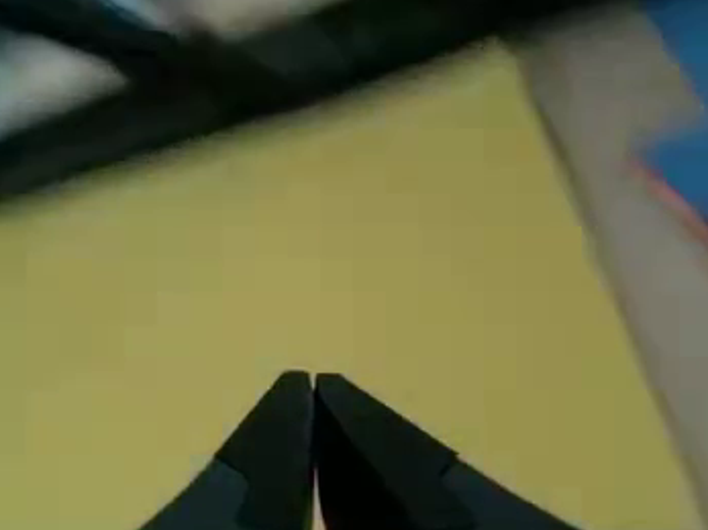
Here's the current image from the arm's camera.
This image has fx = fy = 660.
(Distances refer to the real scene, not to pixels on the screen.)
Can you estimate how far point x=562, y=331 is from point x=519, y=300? roughly 1.8 cm
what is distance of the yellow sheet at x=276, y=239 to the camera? Maybe 28.9 cm.
